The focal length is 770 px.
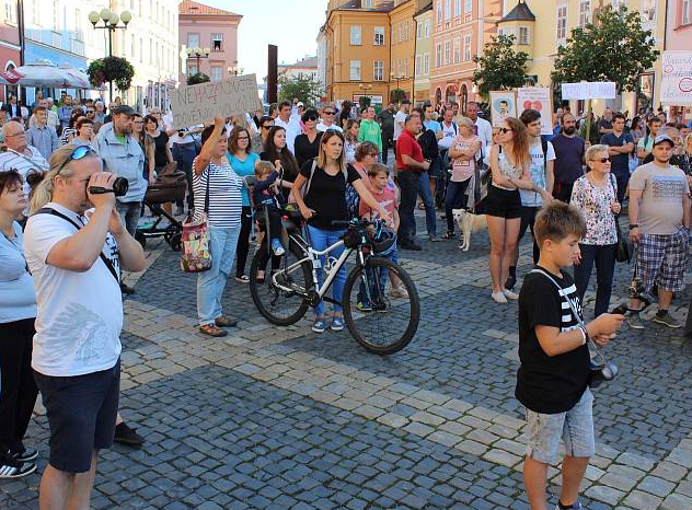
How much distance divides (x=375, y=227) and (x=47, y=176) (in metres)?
3.86

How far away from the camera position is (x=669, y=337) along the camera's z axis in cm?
711

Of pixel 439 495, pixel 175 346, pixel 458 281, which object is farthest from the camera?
pixel 458 281

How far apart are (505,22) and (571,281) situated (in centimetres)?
4647

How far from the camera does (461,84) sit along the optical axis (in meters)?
60.8

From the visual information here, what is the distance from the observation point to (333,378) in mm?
5901

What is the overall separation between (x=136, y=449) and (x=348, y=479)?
4.36 ft

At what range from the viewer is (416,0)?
247 ft

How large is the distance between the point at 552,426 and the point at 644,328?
4242 mm

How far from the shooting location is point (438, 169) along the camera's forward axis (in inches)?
542

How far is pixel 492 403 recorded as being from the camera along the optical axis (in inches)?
214

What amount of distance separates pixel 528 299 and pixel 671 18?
113ft

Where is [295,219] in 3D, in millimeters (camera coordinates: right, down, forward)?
(-537, -375, 8064)

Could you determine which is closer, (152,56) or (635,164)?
(635,164)

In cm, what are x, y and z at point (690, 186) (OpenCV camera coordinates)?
(438, -87, 983)

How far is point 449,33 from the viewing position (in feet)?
210

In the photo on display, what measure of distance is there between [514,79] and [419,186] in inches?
1221

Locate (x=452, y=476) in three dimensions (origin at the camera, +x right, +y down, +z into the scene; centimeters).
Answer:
(60, 125, 437)

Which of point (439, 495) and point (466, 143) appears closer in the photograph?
point (439, 495)

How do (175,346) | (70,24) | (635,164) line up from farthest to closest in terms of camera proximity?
(70,24)
(635,164)
(175,346)

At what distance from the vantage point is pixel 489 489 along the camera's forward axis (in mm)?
4231

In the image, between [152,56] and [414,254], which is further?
[152,56]

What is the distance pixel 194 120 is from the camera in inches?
273
